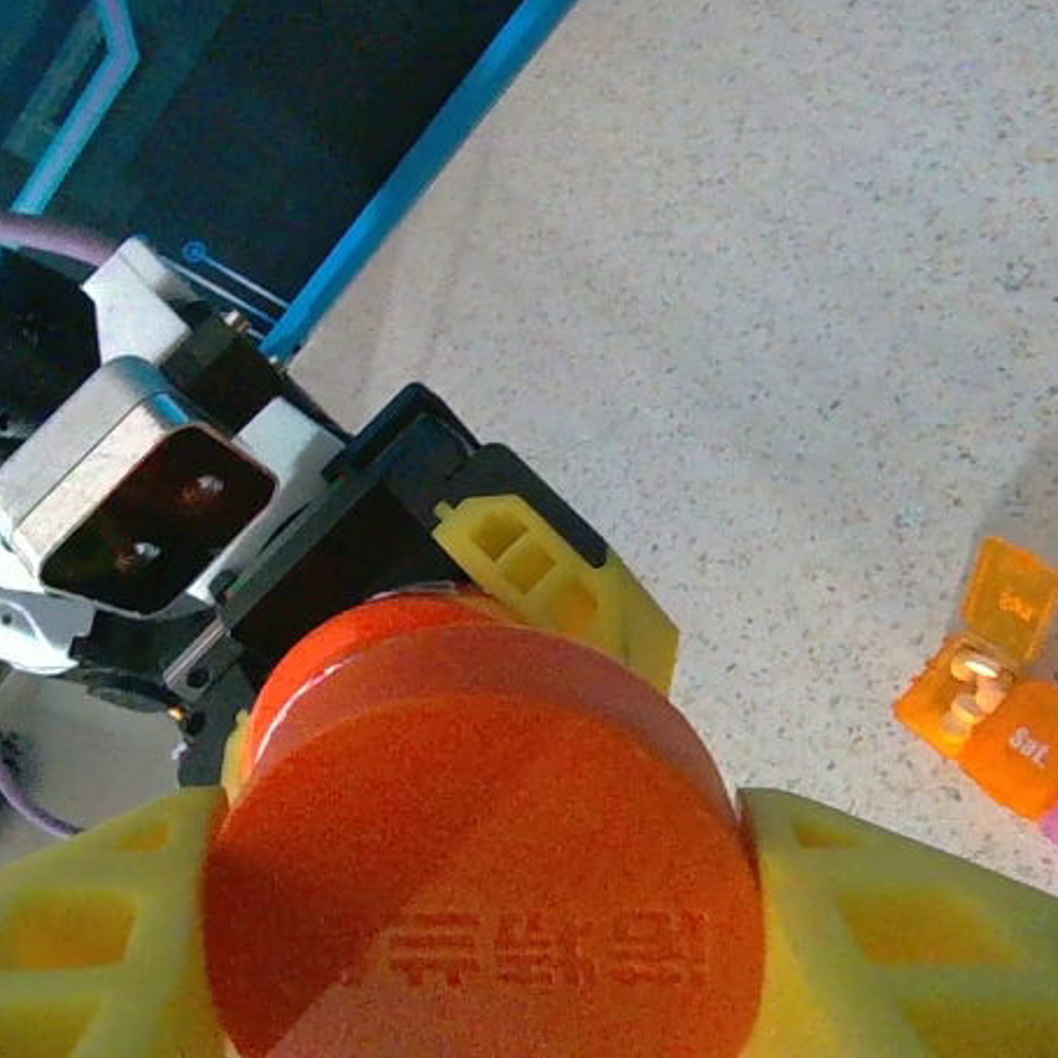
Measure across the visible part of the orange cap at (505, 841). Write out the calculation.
Physical span ~ 4.4 cm
Opposite edges: (213, 841), (742, 841)
Apparent span = 742 - 213 = 529 px
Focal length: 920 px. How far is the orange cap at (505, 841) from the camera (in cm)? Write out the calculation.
Depth = focal length * physical span / apparent span = 920 * 4.4 / 529 = 7.7 cm
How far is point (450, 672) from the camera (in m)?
0.080
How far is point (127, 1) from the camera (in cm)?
60.9
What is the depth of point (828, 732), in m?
0.357
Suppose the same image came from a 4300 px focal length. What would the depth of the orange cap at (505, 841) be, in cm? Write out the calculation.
Depth = focal length * physical span / apparent span = 4300 * 4.4 / 529 = 35.8 cm
